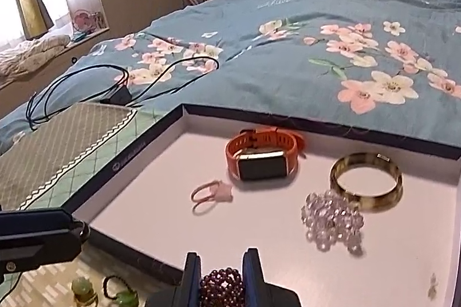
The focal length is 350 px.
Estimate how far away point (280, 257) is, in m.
0.236
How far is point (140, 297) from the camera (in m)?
0.231
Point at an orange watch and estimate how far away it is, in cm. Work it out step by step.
Position in the image: (253, 164)
Opposite edges: (226, 156), (302, 150)
Span in the image = √((302 − 226)² + (156 − 150)²) = 76 px
Physical span ≈ 6.7 cm
Distance = focal length × physical span ÷ span in the image = 350 × 6.7 ÷ 76 = 30.9 cm
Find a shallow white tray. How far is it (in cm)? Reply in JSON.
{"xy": [377, 295], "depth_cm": 19.5}
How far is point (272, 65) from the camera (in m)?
0.604
